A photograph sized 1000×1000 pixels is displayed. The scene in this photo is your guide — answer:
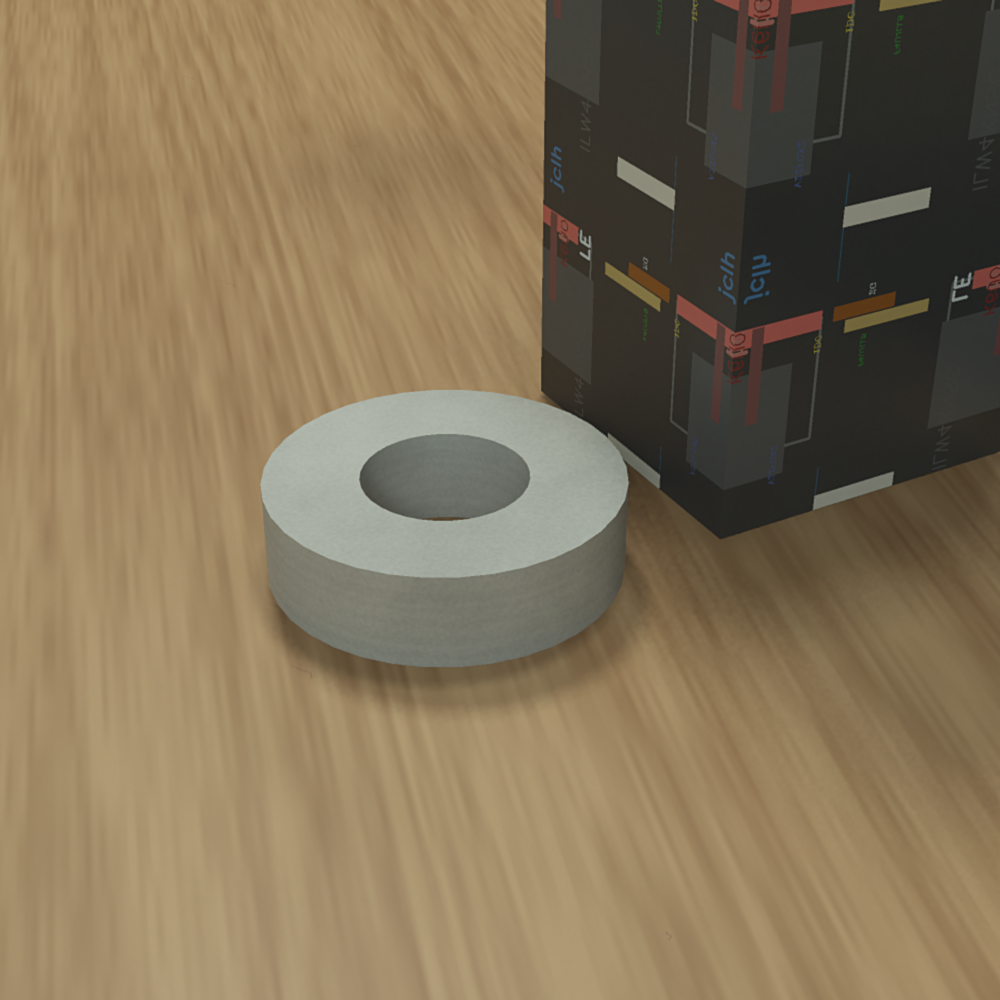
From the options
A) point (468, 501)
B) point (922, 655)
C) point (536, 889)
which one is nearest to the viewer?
point (536, 889)

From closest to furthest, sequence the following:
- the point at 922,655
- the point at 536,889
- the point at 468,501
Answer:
the point at 536,889 → the point at 922,655 → the point at 468,501

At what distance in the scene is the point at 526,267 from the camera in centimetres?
46.4

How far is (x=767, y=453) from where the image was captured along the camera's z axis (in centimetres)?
34.7

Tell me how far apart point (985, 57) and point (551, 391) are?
4.71 inches

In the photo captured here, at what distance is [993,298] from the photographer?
358 millimetres

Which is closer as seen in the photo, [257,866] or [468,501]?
[257,866]

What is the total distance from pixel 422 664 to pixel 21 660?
0.07 meters

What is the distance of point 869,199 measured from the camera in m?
0.33

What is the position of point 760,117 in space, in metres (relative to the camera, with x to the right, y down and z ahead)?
(0.045, -0.065, 0.308)

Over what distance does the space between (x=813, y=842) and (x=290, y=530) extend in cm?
10.7

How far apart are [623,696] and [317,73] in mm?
346

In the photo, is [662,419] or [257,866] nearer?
[257,866]

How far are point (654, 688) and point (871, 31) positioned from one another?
0.12 meters

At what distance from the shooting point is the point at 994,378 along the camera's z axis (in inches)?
14.54

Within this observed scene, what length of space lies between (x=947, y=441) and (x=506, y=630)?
11.2 centimetres

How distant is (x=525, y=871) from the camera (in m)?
0.27

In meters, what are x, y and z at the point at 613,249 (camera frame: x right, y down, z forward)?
(0.023, -0.050, 0.360)

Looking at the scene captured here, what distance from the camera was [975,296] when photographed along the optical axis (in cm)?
35.5

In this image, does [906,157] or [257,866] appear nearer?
[257,866]

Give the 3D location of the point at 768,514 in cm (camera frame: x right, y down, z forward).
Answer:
(5.3, 0.3, 35.5)

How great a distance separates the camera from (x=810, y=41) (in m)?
0.31

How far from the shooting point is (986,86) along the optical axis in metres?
0.33
